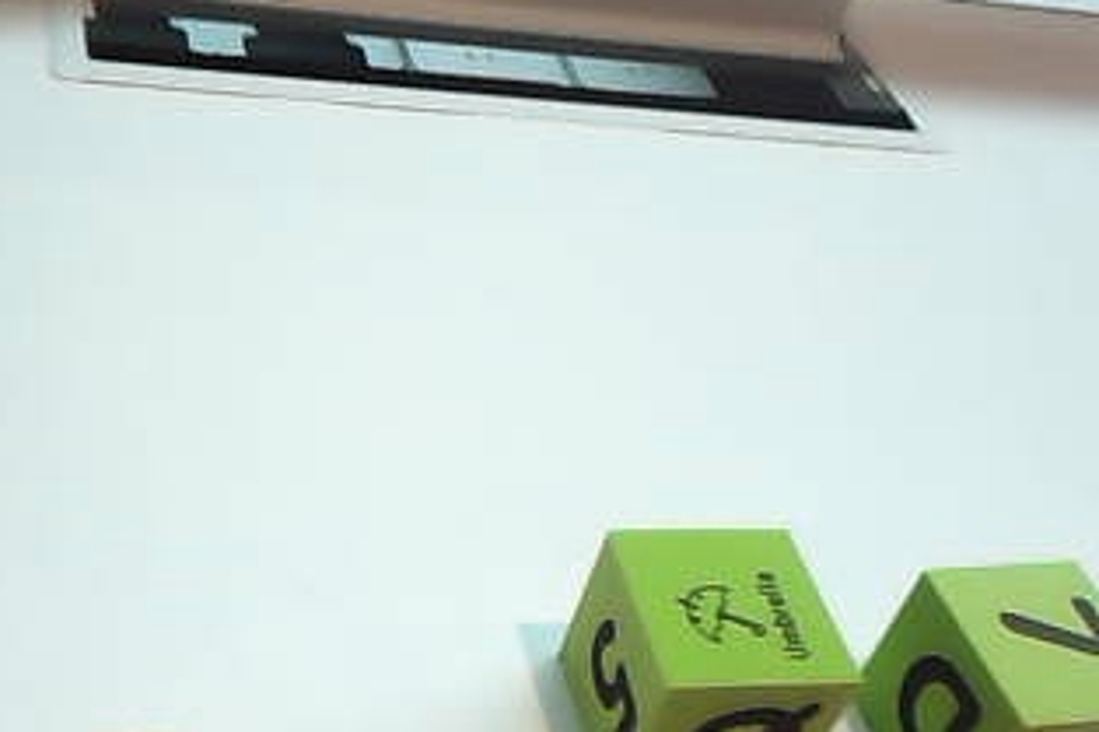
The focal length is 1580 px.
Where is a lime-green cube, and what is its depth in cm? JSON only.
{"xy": [708, 667], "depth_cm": 37.7}
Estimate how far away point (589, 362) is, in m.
0.543
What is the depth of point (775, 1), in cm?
77.3
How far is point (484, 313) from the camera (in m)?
0.552
